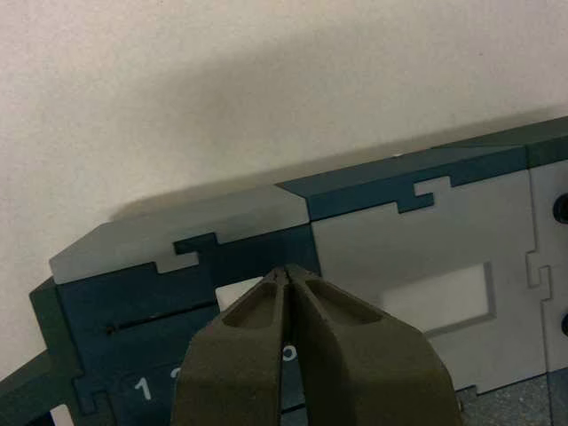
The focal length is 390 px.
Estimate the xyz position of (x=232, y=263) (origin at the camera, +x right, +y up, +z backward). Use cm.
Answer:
(-2.0, -2.0, -14.9)

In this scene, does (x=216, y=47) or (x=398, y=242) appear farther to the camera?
(x=216, y=47)

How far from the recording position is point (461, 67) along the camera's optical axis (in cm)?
24.8

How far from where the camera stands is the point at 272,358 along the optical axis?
0.075 m

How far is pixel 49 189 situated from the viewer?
20.9 cm

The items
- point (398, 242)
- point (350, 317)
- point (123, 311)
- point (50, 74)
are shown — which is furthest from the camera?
point (50, 74)

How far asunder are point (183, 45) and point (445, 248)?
0.173 metres

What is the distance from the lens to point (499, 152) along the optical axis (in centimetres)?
16.6

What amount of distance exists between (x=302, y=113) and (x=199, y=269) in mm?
126

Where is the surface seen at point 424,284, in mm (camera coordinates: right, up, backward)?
(60, -31, -168)

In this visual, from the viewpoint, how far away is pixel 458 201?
0.543 ft

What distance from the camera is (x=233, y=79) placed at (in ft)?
0.727

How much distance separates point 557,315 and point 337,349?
6.22 inches

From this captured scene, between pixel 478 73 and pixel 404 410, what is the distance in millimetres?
243

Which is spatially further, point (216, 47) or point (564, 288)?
point (216, 47)

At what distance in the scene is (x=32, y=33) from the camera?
0.647 ft

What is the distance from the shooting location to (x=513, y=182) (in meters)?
0.169

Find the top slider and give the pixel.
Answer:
[237, 294]
